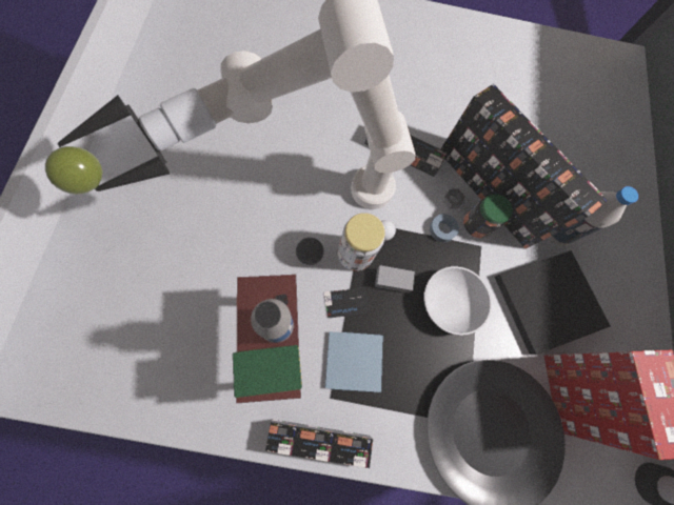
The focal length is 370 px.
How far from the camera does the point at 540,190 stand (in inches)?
26.95

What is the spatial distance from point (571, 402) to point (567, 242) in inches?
12.93

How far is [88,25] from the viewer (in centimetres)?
75.1

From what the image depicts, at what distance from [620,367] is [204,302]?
0.713 meters

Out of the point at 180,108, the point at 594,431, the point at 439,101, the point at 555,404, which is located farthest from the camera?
the point at 439,101

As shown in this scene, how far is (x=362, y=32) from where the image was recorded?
0.383 m

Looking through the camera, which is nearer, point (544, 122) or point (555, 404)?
point (555, 404)

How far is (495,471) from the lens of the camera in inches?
26.60

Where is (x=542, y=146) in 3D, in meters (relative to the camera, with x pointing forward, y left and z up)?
(0.666, -0.369, 0.190)

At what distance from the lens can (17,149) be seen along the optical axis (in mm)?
1772

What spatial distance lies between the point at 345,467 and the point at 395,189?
0.562 m

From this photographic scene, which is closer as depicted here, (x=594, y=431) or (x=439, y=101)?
(x=594, y=431)

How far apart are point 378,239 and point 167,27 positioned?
765 millimetres

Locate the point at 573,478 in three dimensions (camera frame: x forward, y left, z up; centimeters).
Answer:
(68.8, -43.7, -41.8)

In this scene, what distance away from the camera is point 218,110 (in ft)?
1.853

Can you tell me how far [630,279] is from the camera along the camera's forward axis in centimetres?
81.3

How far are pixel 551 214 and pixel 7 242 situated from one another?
0.974 metres

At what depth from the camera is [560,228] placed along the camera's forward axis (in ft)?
2.288

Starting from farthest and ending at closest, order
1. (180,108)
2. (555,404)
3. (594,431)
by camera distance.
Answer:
(555,404)
(594,431)
(180,108)

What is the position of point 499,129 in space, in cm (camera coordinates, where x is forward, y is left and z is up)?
(68.1, -29.8, 22.5)

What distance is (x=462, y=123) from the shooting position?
29.50 inches

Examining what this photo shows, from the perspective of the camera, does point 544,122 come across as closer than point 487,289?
No

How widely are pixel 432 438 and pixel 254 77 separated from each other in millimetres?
666
